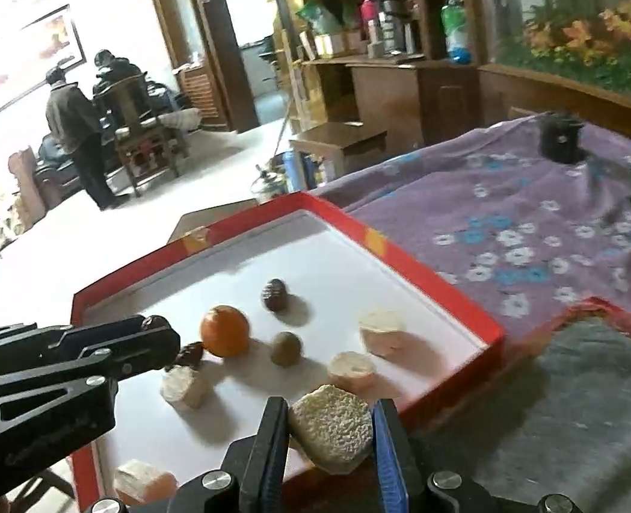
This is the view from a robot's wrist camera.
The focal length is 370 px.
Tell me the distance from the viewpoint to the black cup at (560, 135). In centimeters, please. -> 40.3
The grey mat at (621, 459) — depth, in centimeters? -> 12.6
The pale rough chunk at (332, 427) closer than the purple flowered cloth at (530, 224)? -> Yes.
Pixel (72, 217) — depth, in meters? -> 3.003
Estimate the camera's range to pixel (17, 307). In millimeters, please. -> 1939
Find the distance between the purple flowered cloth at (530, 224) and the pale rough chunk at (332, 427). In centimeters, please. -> 30.7
